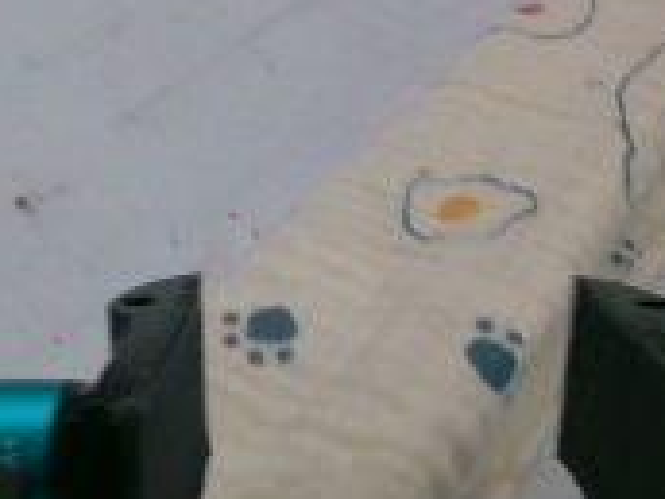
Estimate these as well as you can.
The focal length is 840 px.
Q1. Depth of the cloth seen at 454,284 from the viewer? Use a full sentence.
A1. The distance between the lens and the cloth seen at 454,284 is 179 mm.

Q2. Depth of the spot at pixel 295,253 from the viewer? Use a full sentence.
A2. The distance between the lens and the spot at pixel 295,253 is 183 mm.

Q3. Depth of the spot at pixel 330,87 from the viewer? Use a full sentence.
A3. The distance between the lens and the spot at pixel 330,87 is 256 mm.

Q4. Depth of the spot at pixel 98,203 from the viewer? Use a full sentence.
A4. The distance between the lens and the spot at pixel 98,203 is 214 mm.

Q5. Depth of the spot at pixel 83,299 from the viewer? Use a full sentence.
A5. The distance between the lens and the spot at pixel 83,299 is 193 mm.

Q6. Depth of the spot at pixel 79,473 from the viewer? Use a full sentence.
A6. The distance between the lens and the spot at pixel 79,473 is 72 mm.

